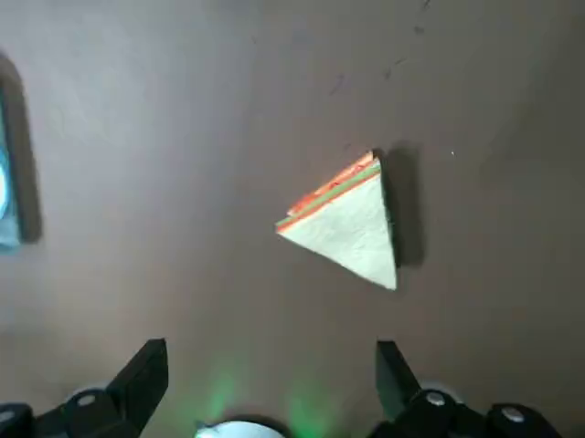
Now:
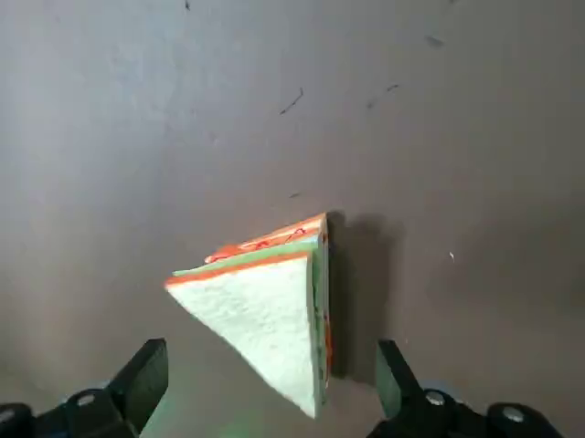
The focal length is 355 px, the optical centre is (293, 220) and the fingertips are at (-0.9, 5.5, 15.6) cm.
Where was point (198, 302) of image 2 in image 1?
[306, 234]
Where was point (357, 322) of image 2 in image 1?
[403, 220]
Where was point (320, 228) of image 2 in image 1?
[373, 160]
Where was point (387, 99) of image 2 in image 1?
[397, 69]
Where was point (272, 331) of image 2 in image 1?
[361, 235]
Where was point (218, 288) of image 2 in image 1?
[320, 218]
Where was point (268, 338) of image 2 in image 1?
[358, 242]
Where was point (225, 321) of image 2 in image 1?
[327, 241]
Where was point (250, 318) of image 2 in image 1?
[345, 231]
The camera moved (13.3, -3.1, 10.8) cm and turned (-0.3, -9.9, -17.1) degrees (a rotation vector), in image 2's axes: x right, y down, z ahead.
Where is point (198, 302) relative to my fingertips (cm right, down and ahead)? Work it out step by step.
Match in image 1: (306, 234)
Lens distortion: small
Corrected for the turn = (306, 234) rotated by (0.3, 9.9, 17.1) degrees = (363, 245)
Parallax in x = 363 - 198 = 165 px
Pixels from centre = 363 - 293 = 70 px
Depth = (focal length * move right - pixels from centre * move ahead) / parallax = (355 * 13.3 - 70 * 10.8) / 165 = (4721.5 - 756) / 165 = 3965.5 / 165 = 24.0 cm
Right of the camera = (x - centre x) * depth / focal length = (198 - 293) * 24.0 / 355 = -6.4 cm
Down from the camera = (y - centre y) * depth / focal length = (302 - 220) * 24.0 / 355 = 5.5 cm
Offset = (right, down, depth) - fingertips = (-6.4, 5.5, 24.0) - (-0.9, 5.5, 15.6) = (-5.5, 0.0, 8.4) cm
Between the fingers? no
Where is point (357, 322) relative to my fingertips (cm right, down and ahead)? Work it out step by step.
Match in image 1: (403, 220)
Lens distortion: small
Corrected for the turn = (403, 220) rotated by (0.3, 9.9, 17.1) degrees = (469, 262)
Parallax in x = 469 - 357 = 112 px
Pixels from centre = 469 - 293 = 176 px
Depth = (focal length * move right - pixels from centre * move ahead) / parallax = (355 * 13.3 - 176 * 10.8) / 112 = (4721.5 - 1900.8) / 112 = 2820.7 / 112 = 25.2 cm
Right of the camera = (x - centre x) * depth / focal length = (357 - 293) * 25.2 / 355 = 4.5 cm
Down from the camera = (y - centre y) * depth / focal length = (322 - 220) * 25.2 / 355 = 7.2 cm
Offset = (right, down, depth) - fingertips = (4.5, 7.2, 25.2) - (-0.9, 5.5, 15.6) = (5.4, 1.7, 9.6) cm
Between the fingers? no
